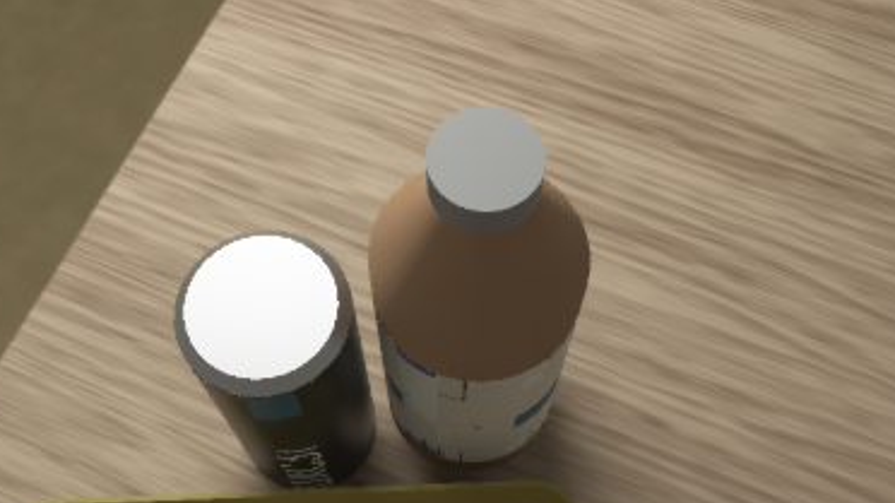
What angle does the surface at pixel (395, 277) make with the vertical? Roughly 28°
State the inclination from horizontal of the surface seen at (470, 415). Roughly 90°
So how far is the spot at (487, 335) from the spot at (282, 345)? Roughly 59 millimetres
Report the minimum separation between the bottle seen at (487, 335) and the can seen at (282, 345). Roughly 6 millimetres
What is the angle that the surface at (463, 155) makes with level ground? Roughly 0°
